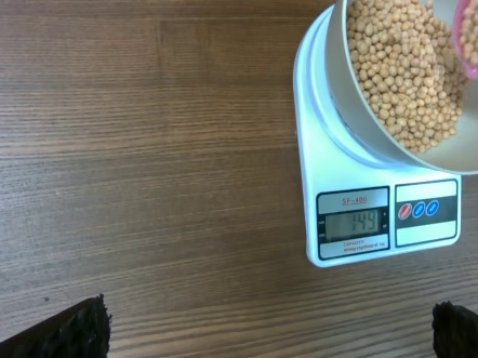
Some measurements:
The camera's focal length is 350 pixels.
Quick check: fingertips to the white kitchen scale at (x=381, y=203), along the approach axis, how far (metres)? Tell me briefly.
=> 0.190 m in the pointing direction.
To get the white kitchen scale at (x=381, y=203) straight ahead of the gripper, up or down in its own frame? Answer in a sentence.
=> It's down in the gripper's frame.
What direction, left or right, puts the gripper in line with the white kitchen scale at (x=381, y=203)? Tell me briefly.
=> Should be right.
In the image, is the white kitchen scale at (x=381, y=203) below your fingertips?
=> No.
